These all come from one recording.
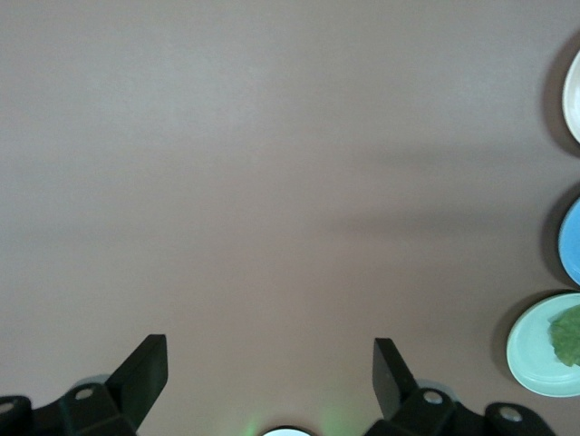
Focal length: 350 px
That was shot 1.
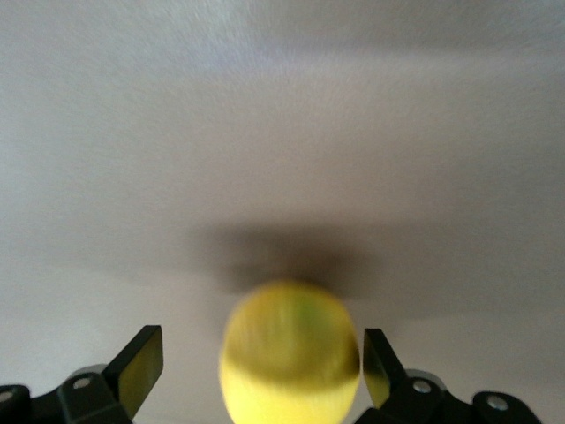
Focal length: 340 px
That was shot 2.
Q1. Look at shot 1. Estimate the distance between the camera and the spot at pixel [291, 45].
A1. ~49.0 cm.

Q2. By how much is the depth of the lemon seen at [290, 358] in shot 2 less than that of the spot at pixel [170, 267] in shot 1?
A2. 46.0 cm.

